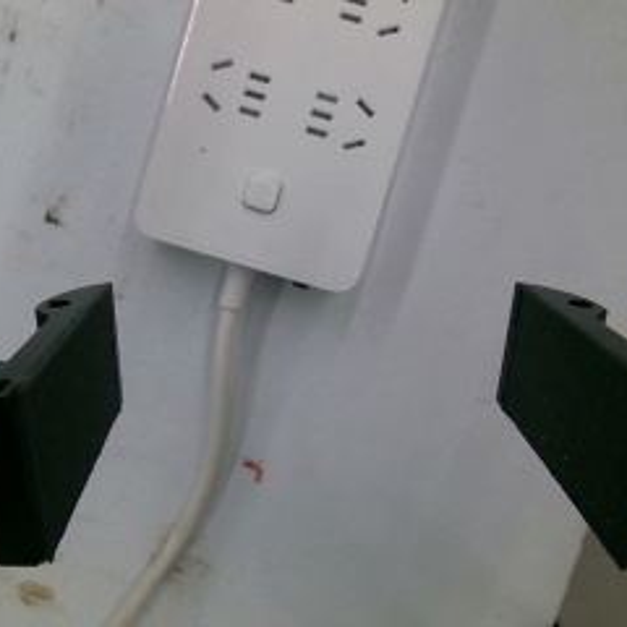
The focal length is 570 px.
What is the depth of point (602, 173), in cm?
23.1
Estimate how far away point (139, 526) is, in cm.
24.6
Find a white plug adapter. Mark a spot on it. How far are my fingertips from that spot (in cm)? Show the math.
Where the fingertips would meet: at (312, 323), depth ≈ 11.2 cm
White plug adapter: at (293, 90), depth ≈ 20.3 cm
Forward = object depth − fingertip depth = 20.3 − 11.2 = 9.1 cm
Right of the fingertips ≈ 0.2 cm
Down from the fingertips ≈ -8.2 cm
Straight-line distance = √(forward² + right² + down²) = √(9.1² + 0.2² + (-8.2)²) = 12.3 cm
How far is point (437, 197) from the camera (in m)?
0.233
